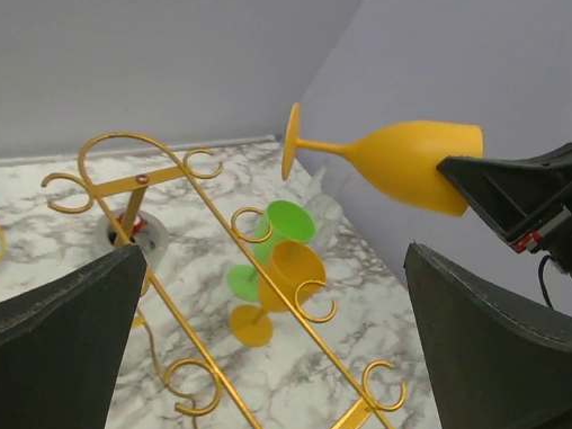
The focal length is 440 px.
**How far away does the spot at <208, 132> sit from the point where this was shot? Roughly is fine.**
0.98 meters

**Is the spot at <219, 137> further back in the scene than the spot at <481, 166>? (yes/no)**
Yes

**Tell me the distance from the viewpoint to the spot at <300, 367>. Roughly is fine.**
0.70 meters

**Tell me the distance from the camera to the spot at <509, 137>. Roughly is fine.**
0.78 meters

**Is the spot at <48, 61> more remote from the camera than the spot at <343, 38>? (yes/no)**
No

